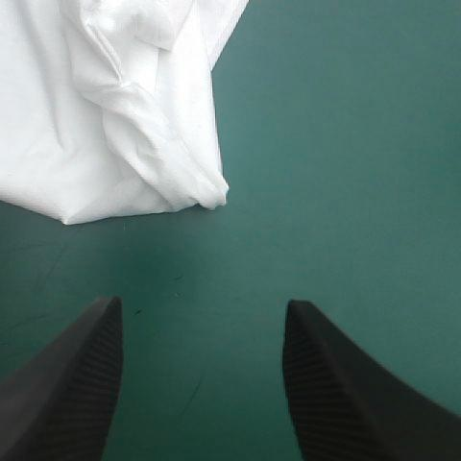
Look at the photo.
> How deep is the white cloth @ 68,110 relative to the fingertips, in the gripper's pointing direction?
19.6 cm
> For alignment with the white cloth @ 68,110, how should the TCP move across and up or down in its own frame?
left: 8.3 cm, up: 2.5 cm
